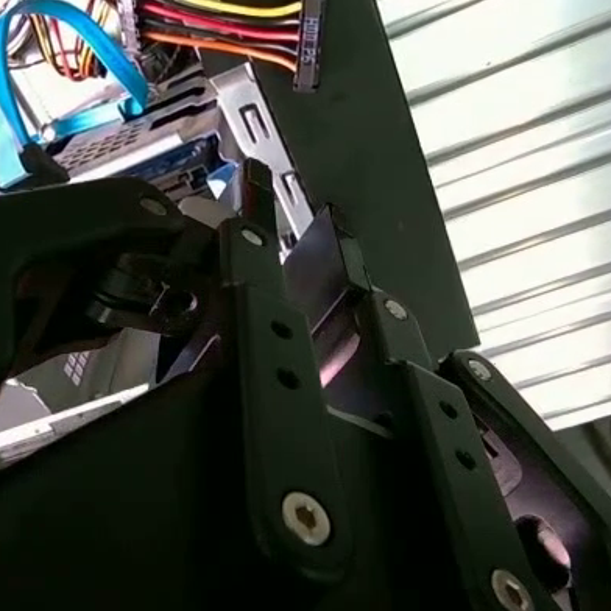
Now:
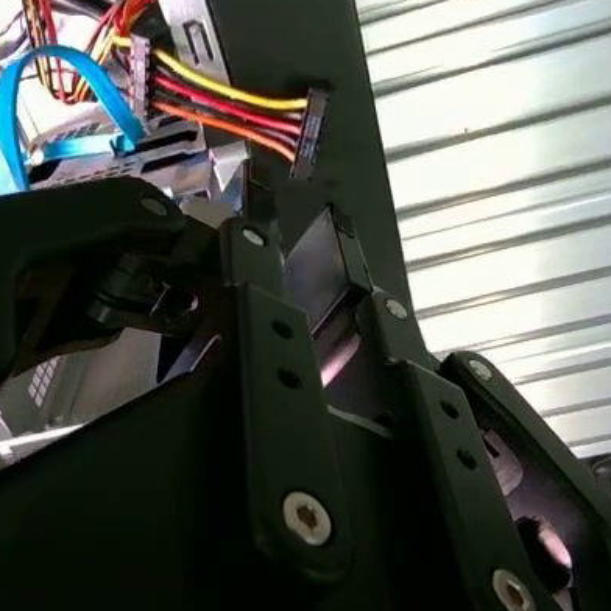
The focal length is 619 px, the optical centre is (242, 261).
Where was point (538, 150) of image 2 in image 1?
[568, 75]
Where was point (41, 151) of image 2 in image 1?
[52, 129]
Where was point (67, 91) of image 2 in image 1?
[72, 66]
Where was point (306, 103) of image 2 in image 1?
[301, 5]
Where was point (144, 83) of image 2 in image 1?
[132, 12]
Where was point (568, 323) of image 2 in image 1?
out of view
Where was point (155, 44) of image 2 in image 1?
out of view
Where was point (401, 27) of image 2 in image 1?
out of view
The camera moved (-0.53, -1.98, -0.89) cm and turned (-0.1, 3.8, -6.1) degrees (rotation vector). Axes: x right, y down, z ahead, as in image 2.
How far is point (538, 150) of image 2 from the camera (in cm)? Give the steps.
In image 1: (568, 75)
Lens distortion: small
With the camera's turn undone = (568, 75) rotated by (0.1, -3.8, 6.1) degrees = (535, 112)
Shift in y = 112 − 150 = -38 px
Pixels from centre = 112 − 261 = -149 px
Depth = (focal length × move down − pixels from centre × move ahead) / shift = (619 × (-1.98) − (-149) × (-0.89)) / (-38) = (-1225.62 − 132.61) / (-38) = -1358.23 / (-38) = 35.7 cm
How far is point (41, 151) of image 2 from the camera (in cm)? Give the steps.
In image 1: (52, 129)
Lens distortion: small
With the camera's turn undone = (52, 129) rotated by (0.1, -3.8, 6.1) degrees = (22, 103)
Shift in y = 103 − 151 = -48 px
Pixels from centre = 103 − 261 = -158 px
Depth = (focal length × move down − pixels from centre × move ahead) / shift = (619 × (-1.98) − (-158) × (-0.89)) / (-48) = (-1225.62 − 140.62) / (-48) = -1366.24 / (-48) = 28.5 cm
